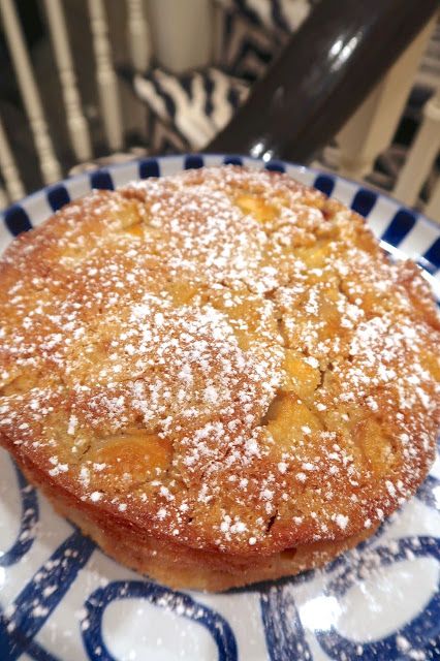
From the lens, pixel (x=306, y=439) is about 974 mm away.
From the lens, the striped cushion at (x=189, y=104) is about 2080 mm away.
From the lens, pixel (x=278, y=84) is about 1420 mm away.
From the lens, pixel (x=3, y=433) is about 967 mm away.
